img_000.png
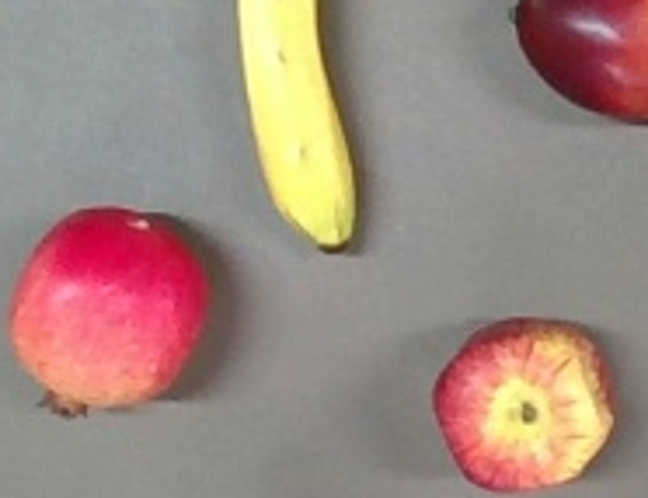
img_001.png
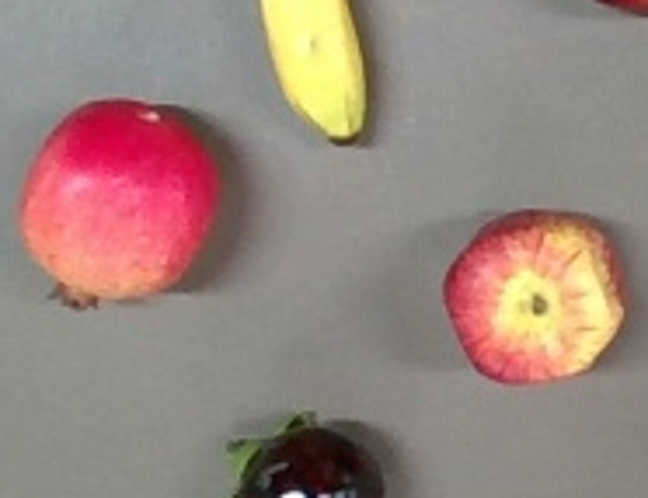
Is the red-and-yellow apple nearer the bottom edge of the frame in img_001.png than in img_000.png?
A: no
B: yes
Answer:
A: no
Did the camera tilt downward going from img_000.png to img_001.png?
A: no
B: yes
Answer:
B: yes
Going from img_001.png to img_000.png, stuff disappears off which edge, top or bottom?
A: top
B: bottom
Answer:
B: bottom
